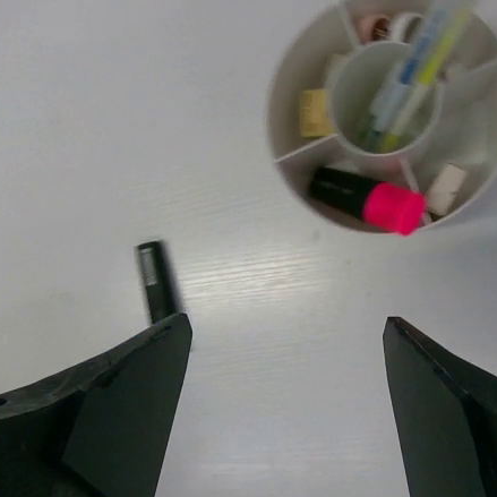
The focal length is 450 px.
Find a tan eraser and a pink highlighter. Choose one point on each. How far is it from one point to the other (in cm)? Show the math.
Tan eraser: pixel (442, 195), depth ≈ 27.2 cm
Pink highlighter: pixel (388, 206), depth ≈ 26.6 cm
Gap in the image plane ≈ 3.5 cm
Depth gap = 27.2 − 26.6 = 0.6 cm
Straight-line distance = √(gap in the image plane² + depth gap²) = √(3.5² + 0.6²) = 3.6 cm
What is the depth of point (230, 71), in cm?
38.4
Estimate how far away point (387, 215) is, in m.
0.27
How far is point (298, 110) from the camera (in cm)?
30.1
